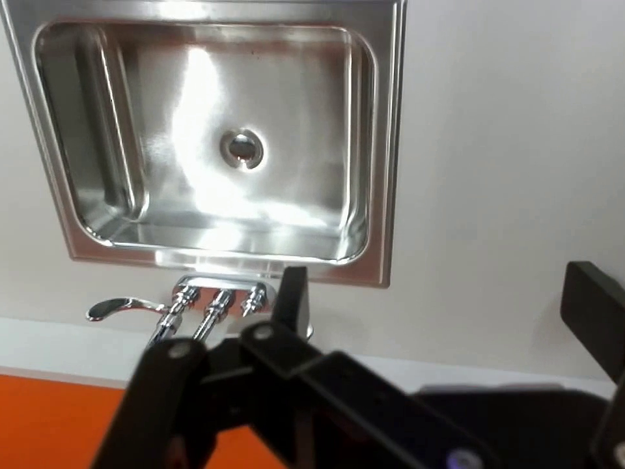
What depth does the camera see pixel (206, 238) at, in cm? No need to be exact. 74cm
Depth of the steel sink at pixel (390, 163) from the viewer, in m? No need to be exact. 0.58m
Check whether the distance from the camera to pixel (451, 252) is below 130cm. yep
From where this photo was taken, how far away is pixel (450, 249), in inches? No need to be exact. 24in
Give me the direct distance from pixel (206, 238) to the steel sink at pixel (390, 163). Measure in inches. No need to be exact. 13in
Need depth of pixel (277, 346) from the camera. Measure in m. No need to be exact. 0.11m
